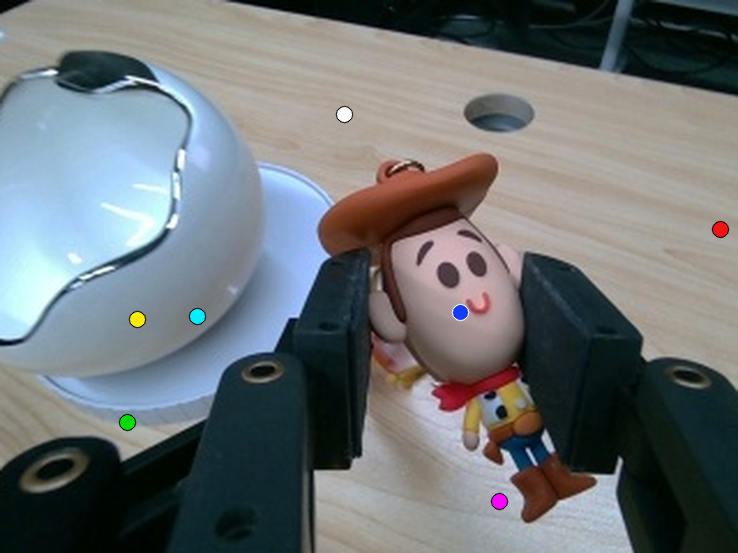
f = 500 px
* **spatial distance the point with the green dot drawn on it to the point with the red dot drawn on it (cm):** 31.6
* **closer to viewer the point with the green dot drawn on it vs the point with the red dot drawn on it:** point with the green dot drawn on it
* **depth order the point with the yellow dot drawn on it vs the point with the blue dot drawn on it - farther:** point with the yellow dot drawn on it
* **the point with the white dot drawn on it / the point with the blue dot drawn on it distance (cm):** 31.4
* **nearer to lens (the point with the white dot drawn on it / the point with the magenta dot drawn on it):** point with the magenta dot drawn on it
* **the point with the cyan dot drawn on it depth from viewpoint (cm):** 19.9
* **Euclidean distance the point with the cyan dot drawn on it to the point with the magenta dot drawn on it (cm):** 13.7
